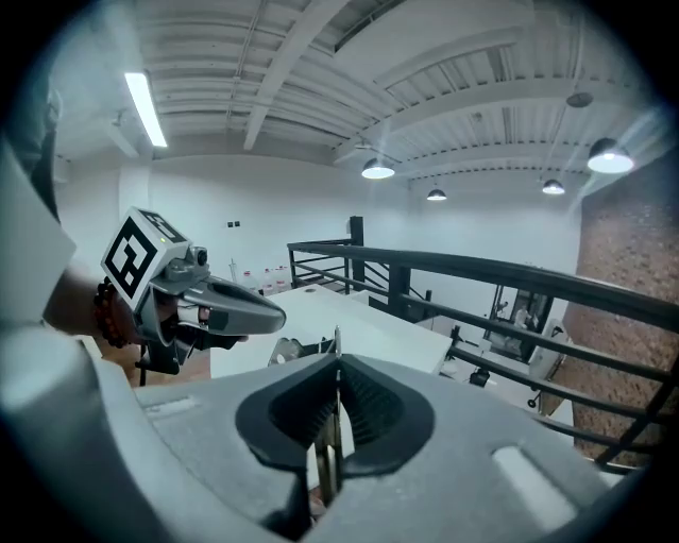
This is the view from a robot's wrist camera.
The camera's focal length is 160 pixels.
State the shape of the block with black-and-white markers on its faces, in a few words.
a cube
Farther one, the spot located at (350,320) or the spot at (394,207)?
the spot at (394,207)
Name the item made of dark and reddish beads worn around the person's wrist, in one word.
bracelet
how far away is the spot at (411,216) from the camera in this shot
18.7 feet
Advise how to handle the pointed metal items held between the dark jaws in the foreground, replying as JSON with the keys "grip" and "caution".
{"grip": "hold firmly but gently so they do not slip", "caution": "keep the pointed tips away from people"}
